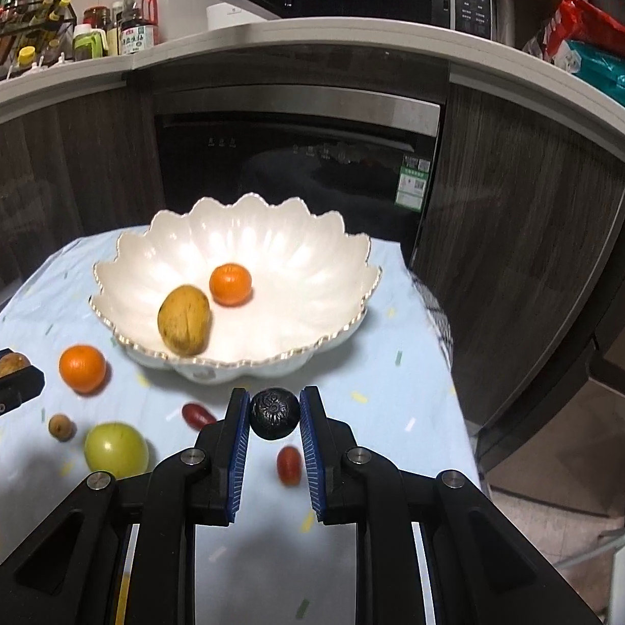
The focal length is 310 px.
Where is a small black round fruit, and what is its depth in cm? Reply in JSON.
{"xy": [275, 414], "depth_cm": 11.4}
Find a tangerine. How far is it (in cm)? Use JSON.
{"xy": [230, 283], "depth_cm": 31.3}
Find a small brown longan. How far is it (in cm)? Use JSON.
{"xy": [62, 427], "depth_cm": 20.7}
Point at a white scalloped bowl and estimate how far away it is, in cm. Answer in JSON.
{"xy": [310, 264], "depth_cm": 36.5}
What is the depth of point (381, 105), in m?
0.361
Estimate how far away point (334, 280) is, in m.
0.333
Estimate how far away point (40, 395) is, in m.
0.241
